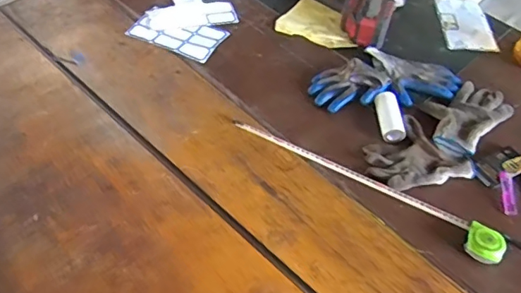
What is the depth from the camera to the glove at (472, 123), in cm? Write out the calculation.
Opposite edges: (434, 142), (512, 106)
Actual size parallel to the image plane ≈ 16.7 cm
Size in the image = √((512 - 434)² + (142 - 106)²) = 86 px
Focal length ≈ 510 px
Depth = focal length × actual size / size in the image = 510 × 16.7 / 86 = 99.0 cm
